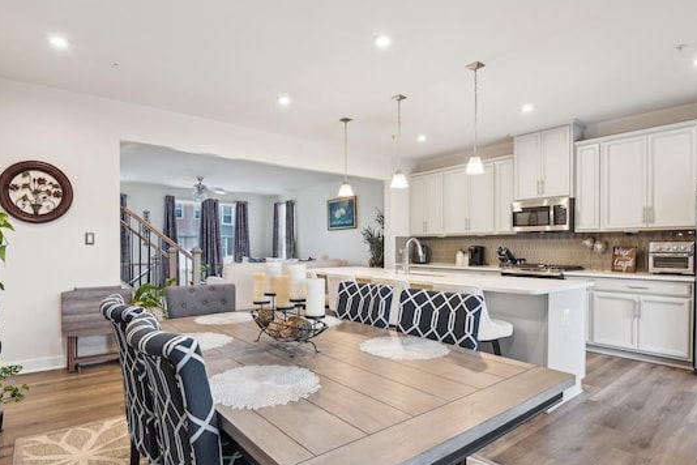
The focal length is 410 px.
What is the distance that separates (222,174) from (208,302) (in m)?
5.49

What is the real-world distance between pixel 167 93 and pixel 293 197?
6452 mm

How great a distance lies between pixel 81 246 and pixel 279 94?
2389 mm

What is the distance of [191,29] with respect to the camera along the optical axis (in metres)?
2.78

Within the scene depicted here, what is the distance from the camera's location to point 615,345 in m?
4.17

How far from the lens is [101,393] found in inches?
124

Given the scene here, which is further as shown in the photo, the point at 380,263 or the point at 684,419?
the point at 380,263

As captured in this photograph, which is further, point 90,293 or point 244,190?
point 244,190

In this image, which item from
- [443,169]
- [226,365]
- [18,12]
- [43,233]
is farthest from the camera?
[443,169]

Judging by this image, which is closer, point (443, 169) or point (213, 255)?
point (443, 169)

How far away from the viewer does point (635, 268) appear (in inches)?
174

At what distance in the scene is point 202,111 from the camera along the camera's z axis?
441 cm

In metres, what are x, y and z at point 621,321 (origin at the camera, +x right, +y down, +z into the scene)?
(2.78, 0.91, 4.12)

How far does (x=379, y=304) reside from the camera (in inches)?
96.3

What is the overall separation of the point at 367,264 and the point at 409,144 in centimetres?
271

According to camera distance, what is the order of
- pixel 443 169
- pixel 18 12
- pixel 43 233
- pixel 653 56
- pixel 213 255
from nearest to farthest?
pixel 18 12, pixel 653 56, pixel 43 233, pixel 443 169, pixel 213 255

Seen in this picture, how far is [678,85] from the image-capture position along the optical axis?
368 centimetres

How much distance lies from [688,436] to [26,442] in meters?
3.97

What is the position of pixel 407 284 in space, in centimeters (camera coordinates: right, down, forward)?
(46, 40, 315)

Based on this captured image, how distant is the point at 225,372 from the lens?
56.1 inches

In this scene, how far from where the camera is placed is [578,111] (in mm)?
4378

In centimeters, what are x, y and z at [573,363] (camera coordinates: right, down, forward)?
(174, 102, 313)

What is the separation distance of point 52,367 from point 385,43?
404 centimetres
